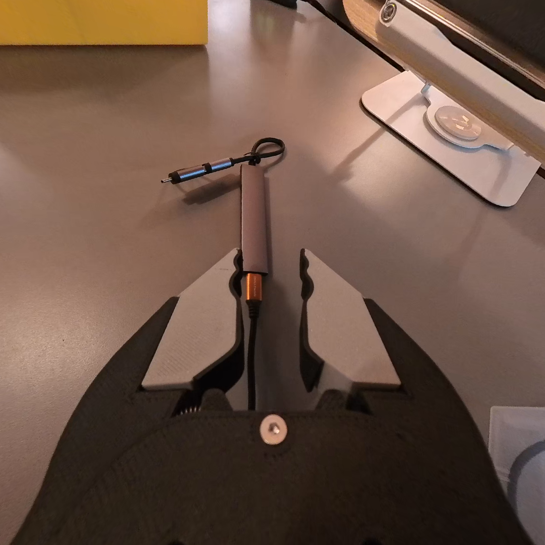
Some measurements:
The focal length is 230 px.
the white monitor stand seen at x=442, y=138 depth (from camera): 11.4 inches
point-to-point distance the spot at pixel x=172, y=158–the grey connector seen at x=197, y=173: 1.9 inches
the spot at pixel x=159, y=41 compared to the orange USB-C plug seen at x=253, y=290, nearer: the orange USB-C plug seen at x=253, y=290
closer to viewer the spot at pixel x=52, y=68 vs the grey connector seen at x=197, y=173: the grey connector seen at x=197, y=173
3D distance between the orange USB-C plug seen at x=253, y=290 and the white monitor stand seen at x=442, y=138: 12.6 inches
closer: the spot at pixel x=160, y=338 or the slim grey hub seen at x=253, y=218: the spot at pixel x=160, y=338
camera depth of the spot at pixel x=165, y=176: 7.9 inches
